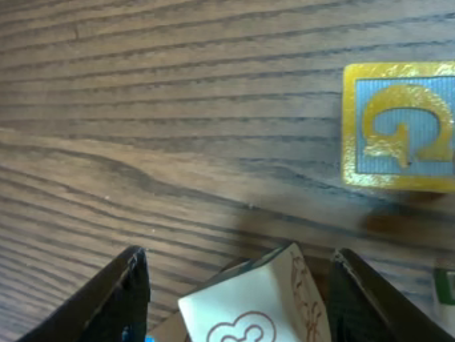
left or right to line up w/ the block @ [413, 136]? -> right
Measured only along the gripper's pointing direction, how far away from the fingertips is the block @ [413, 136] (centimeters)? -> 1.5
